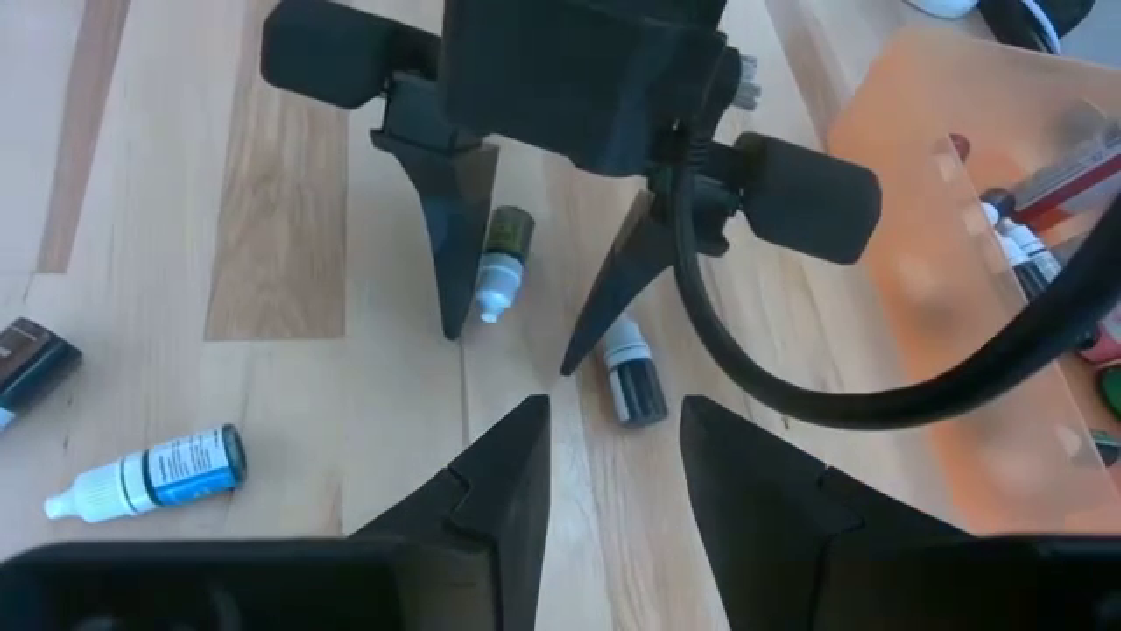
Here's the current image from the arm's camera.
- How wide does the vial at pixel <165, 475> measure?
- Approx. 1.7 cm
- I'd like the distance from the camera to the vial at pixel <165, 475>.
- Approx. 16.2 cm
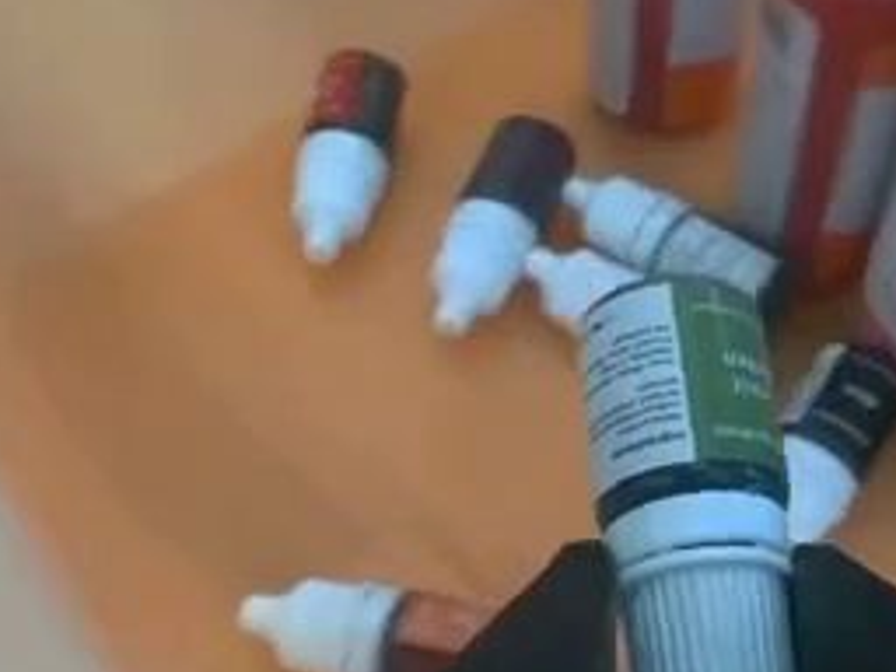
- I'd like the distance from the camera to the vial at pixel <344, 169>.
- Approx. 22.6 cm
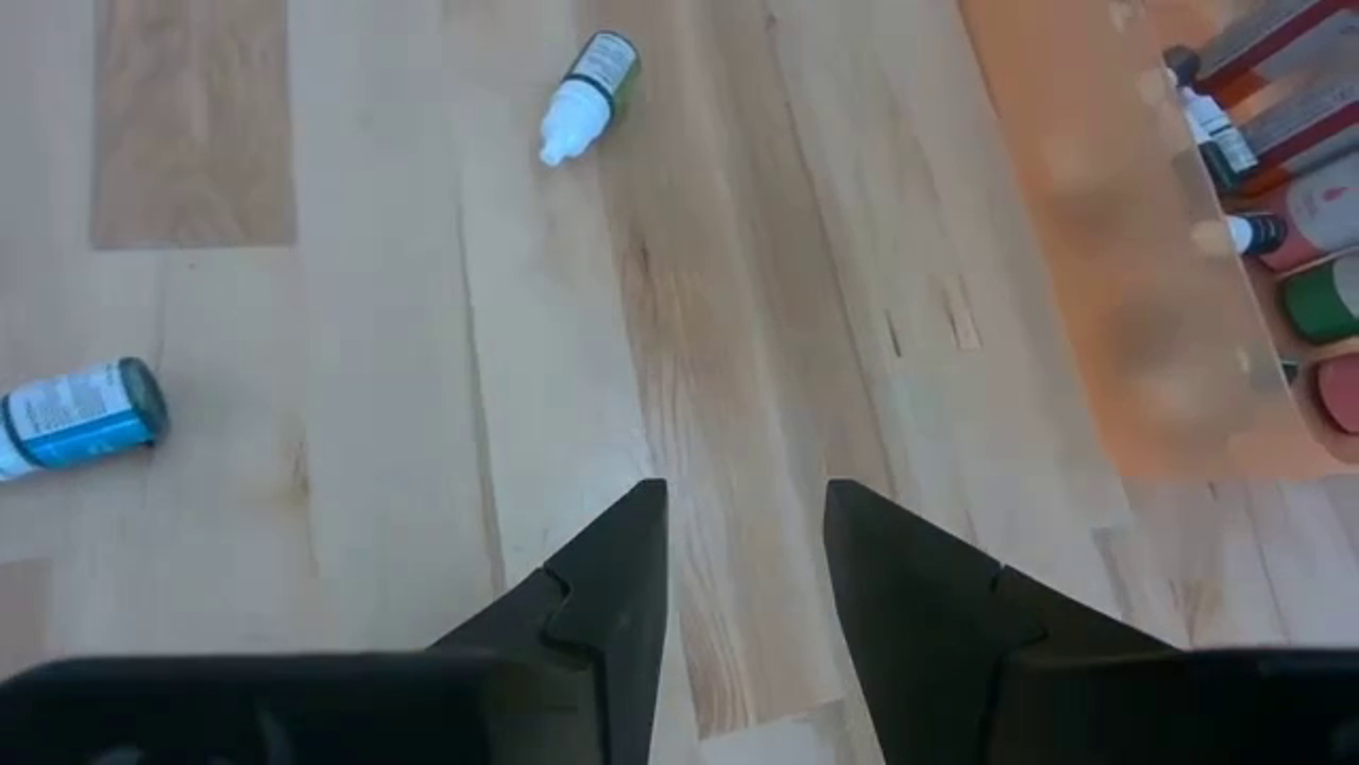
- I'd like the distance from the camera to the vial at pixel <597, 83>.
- Approx. 20.9 cm
